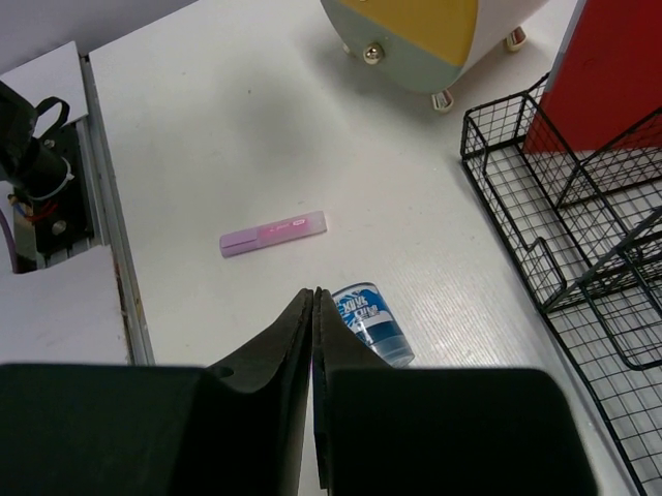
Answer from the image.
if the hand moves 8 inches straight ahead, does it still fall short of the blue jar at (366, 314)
no
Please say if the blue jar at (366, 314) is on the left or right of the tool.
right
